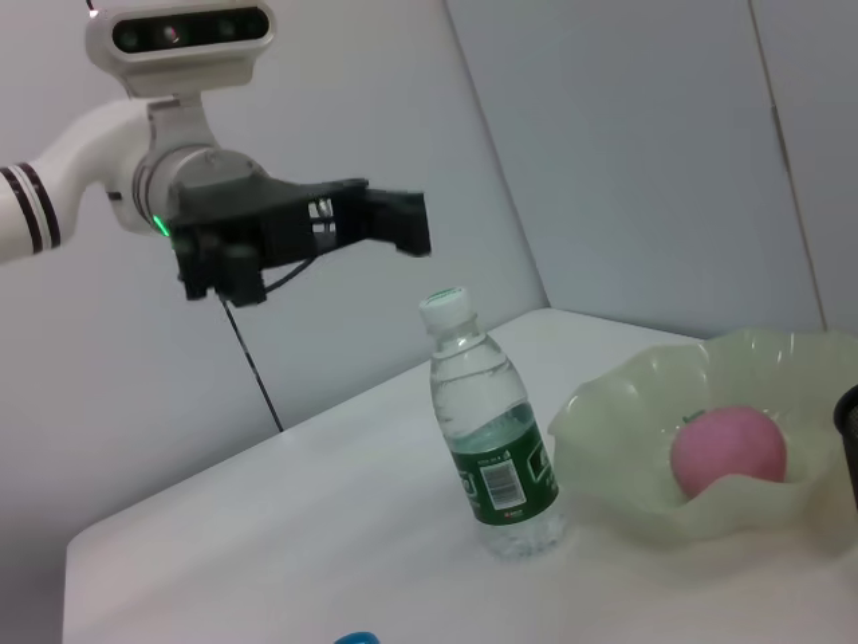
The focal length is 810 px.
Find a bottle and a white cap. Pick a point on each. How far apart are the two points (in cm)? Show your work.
Bottle: pixel (484, 412), depth: about 50.1 cm
White cap: pixel (448, 309), depth: about 49.1 cm
Offset across the image: about 6.8 cm
Depth offset = 50.1 - 49.1 = 1.0 cm
Distance = sqrt(offset across the image^2 + depth offset^2) = sqrt(6.8^2 + 1.0^2) = 6.9 cm
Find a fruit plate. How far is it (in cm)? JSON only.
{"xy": [614, 430], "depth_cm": 58.5}
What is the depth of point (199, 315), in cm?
88.0
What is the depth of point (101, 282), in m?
0.837
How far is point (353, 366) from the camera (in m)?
0.958
